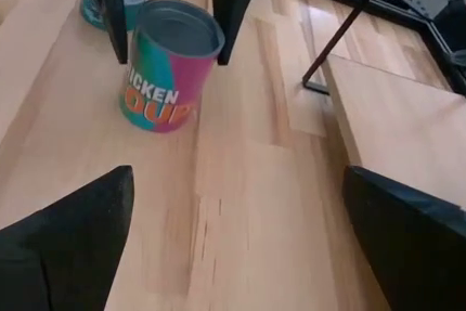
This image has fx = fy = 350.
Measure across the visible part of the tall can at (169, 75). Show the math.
Physical size ≈ 10.4 cm
Endpoints: (157, 131), (186, 1)
Size in pixels = √((186 - 157)² + (131 - 1)²) = 133 px
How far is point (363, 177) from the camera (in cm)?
9.5
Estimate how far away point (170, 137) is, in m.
0.289
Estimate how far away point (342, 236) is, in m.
0.285
